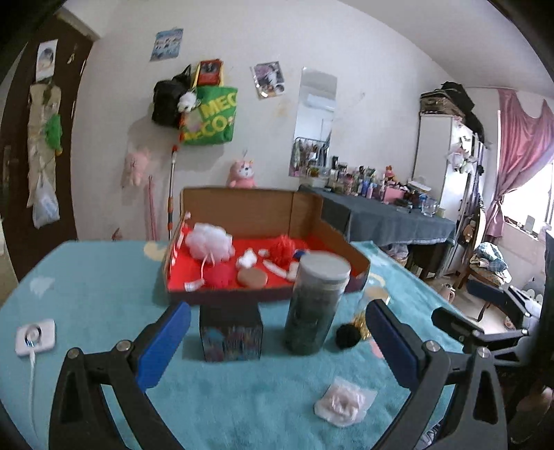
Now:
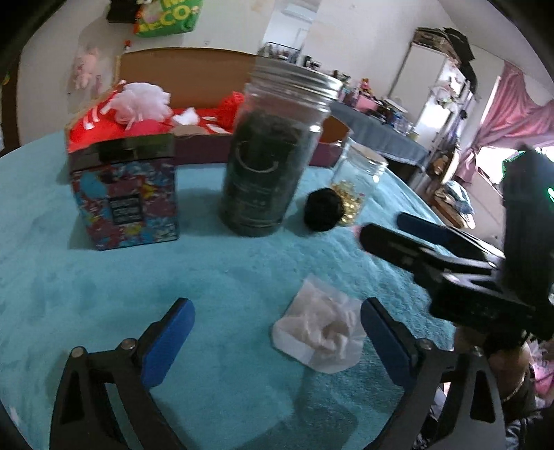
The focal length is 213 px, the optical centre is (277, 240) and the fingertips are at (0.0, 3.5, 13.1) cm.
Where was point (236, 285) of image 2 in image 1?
[295, 384]
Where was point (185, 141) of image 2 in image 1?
[256, 292]
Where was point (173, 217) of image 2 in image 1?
[259, 349]
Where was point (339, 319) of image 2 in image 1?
[352, 399]
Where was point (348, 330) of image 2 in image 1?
[358, 405]
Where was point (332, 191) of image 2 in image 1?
[353, 326]
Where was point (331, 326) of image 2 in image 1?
[347, 403]
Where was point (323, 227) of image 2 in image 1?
[349, 346]
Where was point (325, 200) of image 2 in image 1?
[348, 334]
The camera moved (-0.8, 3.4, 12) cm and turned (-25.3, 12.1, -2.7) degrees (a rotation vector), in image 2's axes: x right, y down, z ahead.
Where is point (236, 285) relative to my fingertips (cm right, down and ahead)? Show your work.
Match in image 1: (295, 384)
Lens distortion: too large to triangulate
Depth by eye ~ 13.3 cm
Right of the camera = (x - centre x) * depth / focal length = (236 - 277) * 13.3 / 213 = -2.6 cm
Down from the camera = (y - centre y) * depth / focal length = (285 - 240) * 13.3 / 213 = 2.8 cm
From the fingertips = (right, down, depth) - fingertips = (-2.6, 2.8, 13.3) - (0.0, 3.5, 13.1) = (-2.6, -0.7, 0.2) cm
Between the fingers? maybe
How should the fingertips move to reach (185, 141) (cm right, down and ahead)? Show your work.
Match in image 1: (256, 292)
Lens distortion: too large to triangulate
Depth by eye ~ 17.9 cm
Right of the camera ~ -9.0 cm
Down from the camera ~ -9.8 cm
From the fingertips = (right, down, depth) - fingertips = (-9.0, -9.8, 17.9) - (0.0, 3.5, 13.1) = (-9.0, -13.3, 4.8) cm
Between the fingers? no
